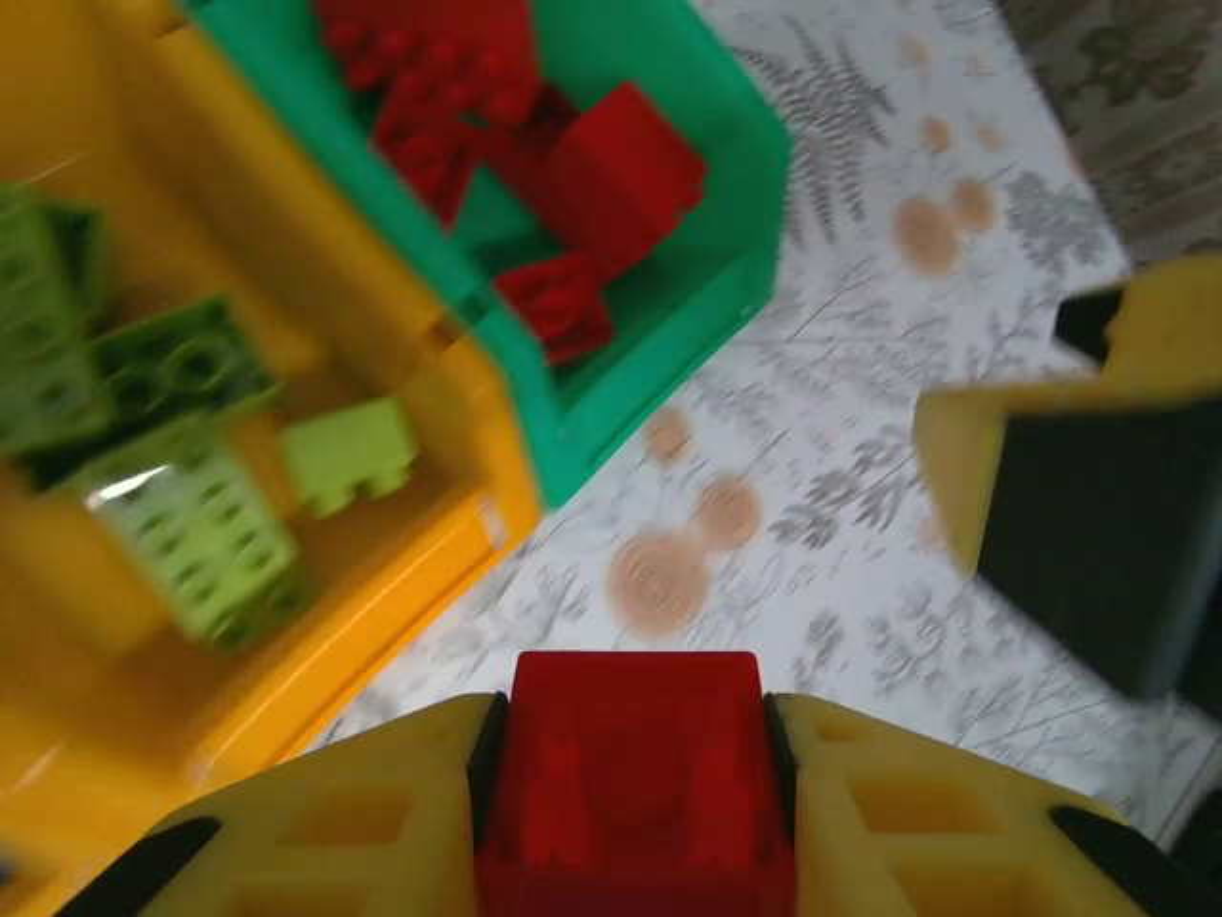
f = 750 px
Would the lime green brick near (346, 453) be in the half of this photo touching the neighbouring image if the neighbour went on the right?
=> No
If the robot pushed the small red plastic brick near (554, 295) sideways toward the lime green brick near (346, 453), would it push to the left or right, as seen by the camera?
=> Left
With y pointing up, when moving the mouse from the small red plastic brick near (554, 295) to the lime green brick near (346, 453), is the vertical offset negative or positive?
=> Negative
